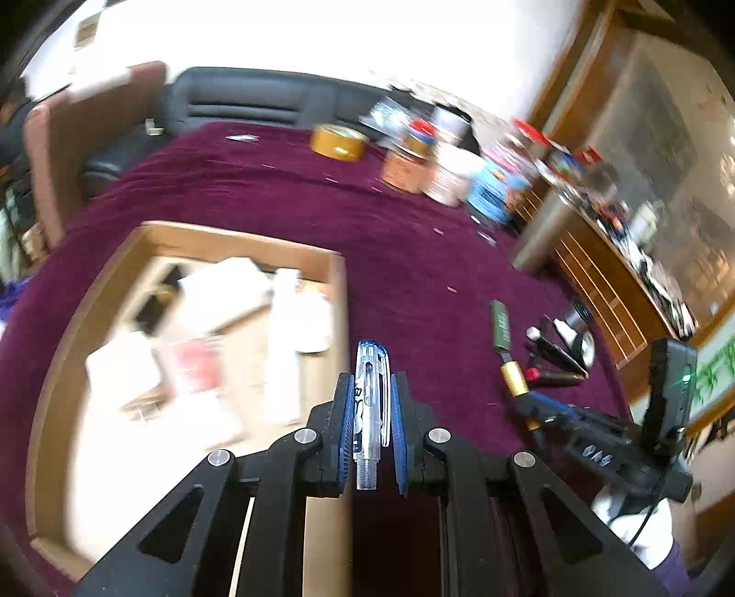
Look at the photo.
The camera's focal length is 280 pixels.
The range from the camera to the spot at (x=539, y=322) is 37.4 cm.
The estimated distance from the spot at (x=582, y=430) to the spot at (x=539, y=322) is 27.0 cm.
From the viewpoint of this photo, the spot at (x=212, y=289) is 19.7 cm away.
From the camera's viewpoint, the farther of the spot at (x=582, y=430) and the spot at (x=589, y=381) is the spot at (x=589, y=381).
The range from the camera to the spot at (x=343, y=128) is 53.7 cm.
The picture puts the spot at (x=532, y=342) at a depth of 33.4 cm.
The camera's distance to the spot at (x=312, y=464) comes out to 6.6 cm.
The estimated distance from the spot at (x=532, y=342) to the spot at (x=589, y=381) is 13.6 cm.
